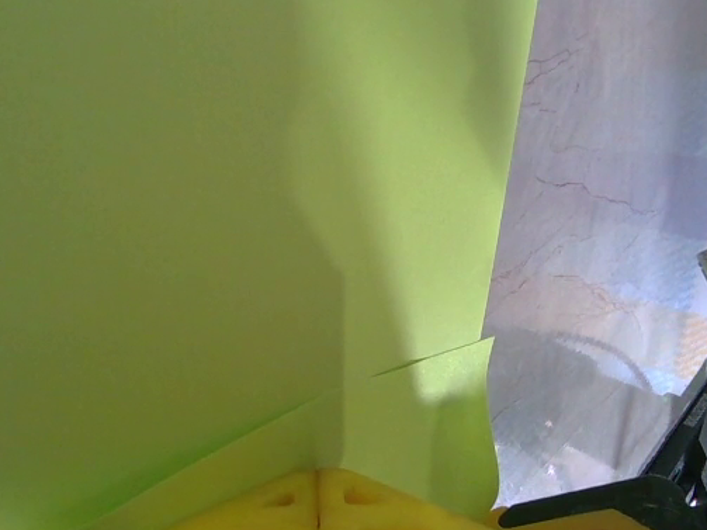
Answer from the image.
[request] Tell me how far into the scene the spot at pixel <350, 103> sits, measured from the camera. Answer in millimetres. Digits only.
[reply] 78
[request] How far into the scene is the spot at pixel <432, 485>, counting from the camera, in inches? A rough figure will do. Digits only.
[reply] 5
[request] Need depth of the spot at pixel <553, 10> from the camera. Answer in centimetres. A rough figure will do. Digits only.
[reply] 11
